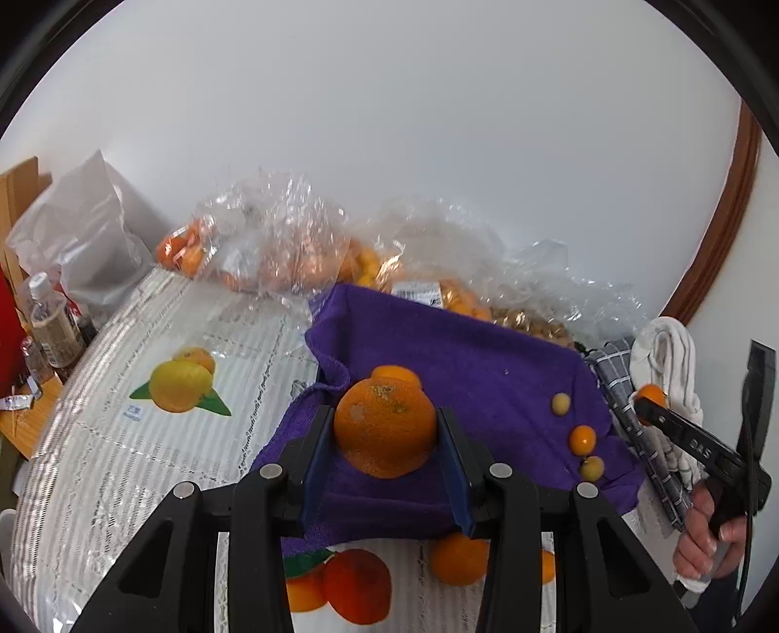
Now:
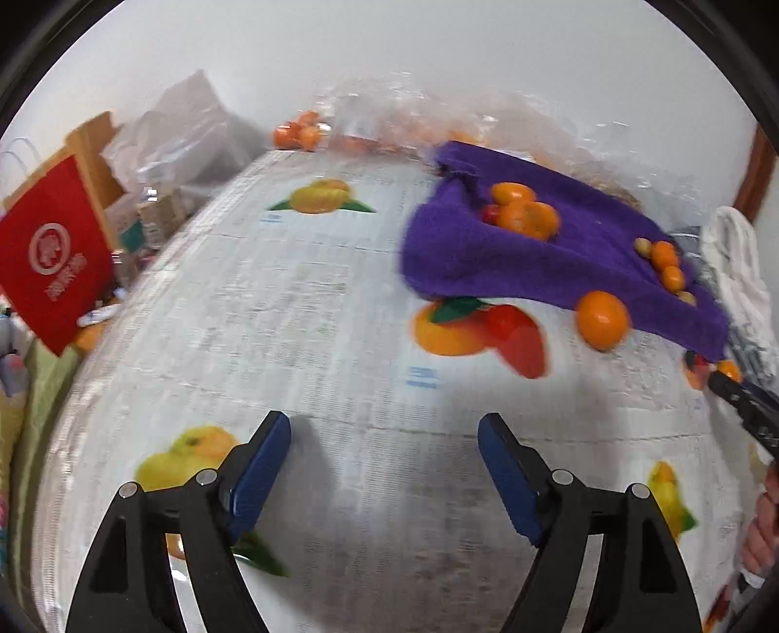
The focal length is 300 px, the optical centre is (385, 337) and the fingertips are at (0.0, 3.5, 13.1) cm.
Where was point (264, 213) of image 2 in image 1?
[126, 401]
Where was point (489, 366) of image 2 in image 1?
[327, 618]
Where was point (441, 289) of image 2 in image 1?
[289, 548]
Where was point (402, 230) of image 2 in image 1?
[252, 451]
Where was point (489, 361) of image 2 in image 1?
[326, 614]
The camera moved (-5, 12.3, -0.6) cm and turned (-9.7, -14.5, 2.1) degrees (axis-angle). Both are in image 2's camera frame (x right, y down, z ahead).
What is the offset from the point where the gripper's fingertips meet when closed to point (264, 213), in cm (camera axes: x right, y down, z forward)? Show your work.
Match in image 1: (126, 401)
Lens distortion: too large to triangulate
Estimated depth ≈ 21.6 cm
Right of the camera ≈ -9.9 cm
Down from the camera ≈ -10.2 cm
From the fingertips = (right, down, depth) - fingertips = (-9.9, -10.2, 21.6) - (0.0, 3.5, 13.1) = (-9.9, -13.7, 8.5) cm
Between the fingers? no
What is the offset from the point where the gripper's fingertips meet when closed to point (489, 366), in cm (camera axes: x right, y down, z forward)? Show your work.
Match in image 1: (327, 618)
Lens distortion: too large to triangulate
Estimated depth ≈ 14.5 cm
Right of the camera ≈ 5.3 cm
Down from the camera ≈ 1.5 cm
From the fingertips = (right, down, depth) - fingertips = (5.3, 1.5, 14.5) - (0.0, 3.5, 13.1) = (5.3, -2.0, 1.4) cm
Between the fingers? no
